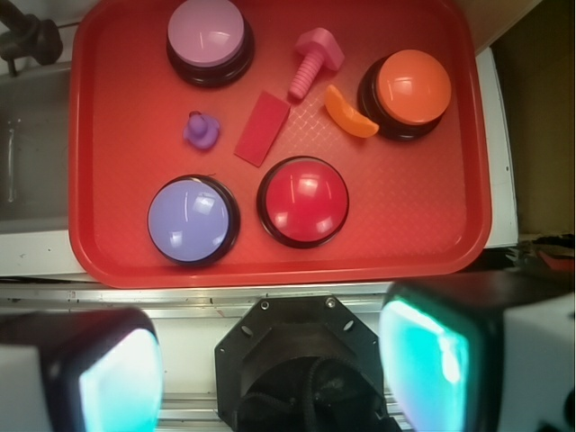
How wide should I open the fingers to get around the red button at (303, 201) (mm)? The red button at (303, 201): about 83 millimetres.
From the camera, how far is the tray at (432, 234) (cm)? Roughly 29.1 centimetres from the viewpoint.
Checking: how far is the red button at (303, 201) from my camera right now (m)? I'd estimate 0.259 metres.
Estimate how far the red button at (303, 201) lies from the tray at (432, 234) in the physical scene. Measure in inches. Estimated: 5.5 inches.
